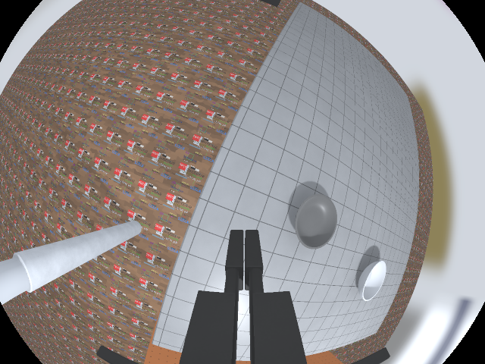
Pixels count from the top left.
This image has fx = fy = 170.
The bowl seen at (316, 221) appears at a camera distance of 24.7 centimetres.
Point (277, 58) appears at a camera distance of 27.5 centimetres.
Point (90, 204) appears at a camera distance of 78.5 centimetres.
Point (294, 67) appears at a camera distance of 28.3 centimetres.
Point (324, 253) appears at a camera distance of 25.1 centimetres.
